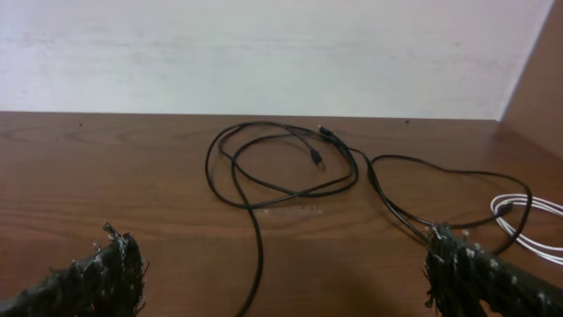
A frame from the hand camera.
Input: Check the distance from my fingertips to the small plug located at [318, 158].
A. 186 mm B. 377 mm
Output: B. 377 mm
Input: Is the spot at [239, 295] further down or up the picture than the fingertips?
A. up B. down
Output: B. down
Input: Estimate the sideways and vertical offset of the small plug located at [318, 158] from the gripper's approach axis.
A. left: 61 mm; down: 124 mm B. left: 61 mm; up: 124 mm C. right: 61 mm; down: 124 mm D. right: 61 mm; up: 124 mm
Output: C. right: 61 mm; down: 124 mm
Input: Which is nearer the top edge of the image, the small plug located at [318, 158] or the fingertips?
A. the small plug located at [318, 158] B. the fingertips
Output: A. the small plug located at [318, 158]
